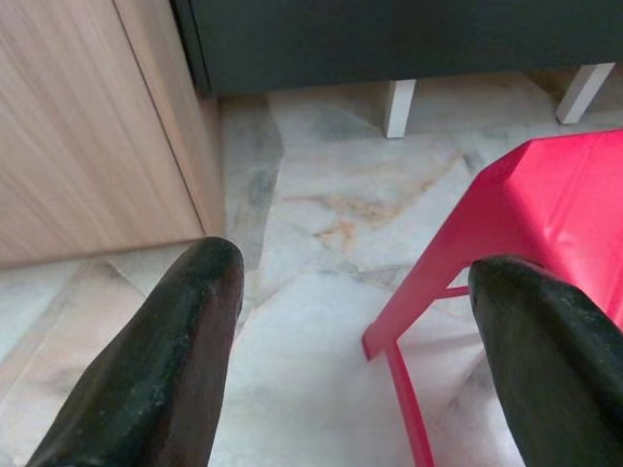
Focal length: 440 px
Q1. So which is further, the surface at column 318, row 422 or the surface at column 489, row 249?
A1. the surface at column 318, row 422

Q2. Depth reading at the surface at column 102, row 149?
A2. around 50.5cm

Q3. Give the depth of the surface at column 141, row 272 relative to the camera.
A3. around 74.6cm

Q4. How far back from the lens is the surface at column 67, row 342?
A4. around 68.2cm

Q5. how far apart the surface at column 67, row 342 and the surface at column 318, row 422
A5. around 40.5cm

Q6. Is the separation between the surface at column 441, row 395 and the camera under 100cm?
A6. yes

